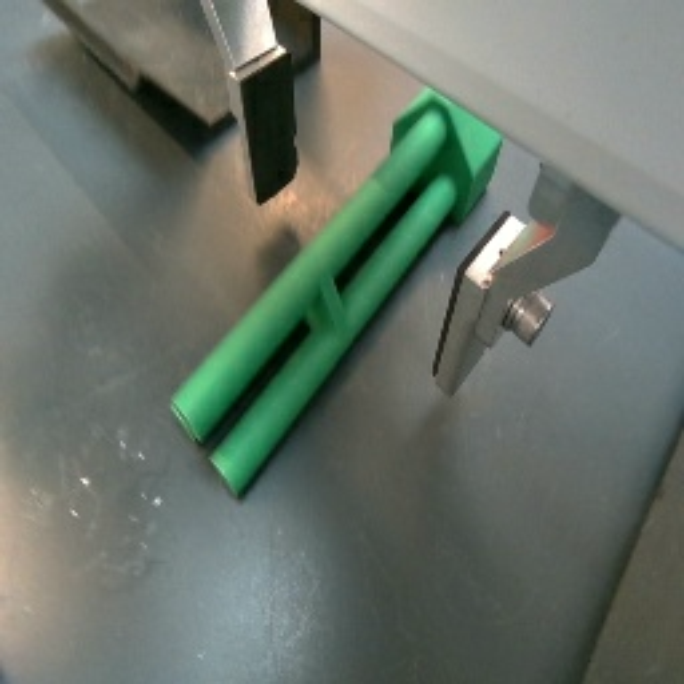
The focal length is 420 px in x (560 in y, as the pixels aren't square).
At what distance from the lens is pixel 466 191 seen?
0.554 feet

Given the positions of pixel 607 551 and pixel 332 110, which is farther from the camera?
pixel 332 110

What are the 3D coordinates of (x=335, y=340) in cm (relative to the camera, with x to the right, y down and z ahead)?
(0.0, 0.0, 14.0)

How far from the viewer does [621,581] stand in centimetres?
11.5

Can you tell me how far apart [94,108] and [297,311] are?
6.32 inches

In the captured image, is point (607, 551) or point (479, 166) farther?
point (479, 166)

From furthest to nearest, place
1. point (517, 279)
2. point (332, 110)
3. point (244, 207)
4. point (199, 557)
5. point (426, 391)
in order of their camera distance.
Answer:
point (332, 110) > point (244, 207) > point (426, 391) > point (199, 557) > point (517, 279)

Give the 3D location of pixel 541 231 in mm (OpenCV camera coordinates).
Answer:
(47, -19, 95)

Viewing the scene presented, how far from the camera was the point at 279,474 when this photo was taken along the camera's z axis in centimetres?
13.3

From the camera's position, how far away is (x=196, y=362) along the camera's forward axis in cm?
15.0

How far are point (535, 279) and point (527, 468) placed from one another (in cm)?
5.9

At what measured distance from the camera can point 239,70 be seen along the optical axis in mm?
147

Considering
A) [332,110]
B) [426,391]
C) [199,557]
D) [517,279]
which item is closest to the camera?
[517,279]

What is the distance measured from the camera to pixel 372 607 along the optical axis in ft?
0.386

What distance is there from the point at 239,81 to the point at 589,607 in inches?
6.60

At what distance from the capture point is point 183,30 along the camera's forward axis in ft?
0.747

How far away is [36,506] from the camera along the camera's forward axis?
0.127 m

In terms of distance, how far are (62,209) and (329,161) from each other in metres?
0.119

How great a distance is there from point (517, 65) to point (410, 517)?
9.7 centimetres

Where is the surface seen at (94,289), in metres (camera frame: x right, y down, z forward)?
(-0.094, -0.015, 0.162)

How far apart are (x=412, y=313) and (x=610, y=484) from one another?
7.8 cm

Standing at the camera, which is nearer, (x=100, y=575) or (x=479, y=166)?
(x=100, y=575)

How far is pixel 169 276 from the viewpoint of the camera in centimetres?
16.6
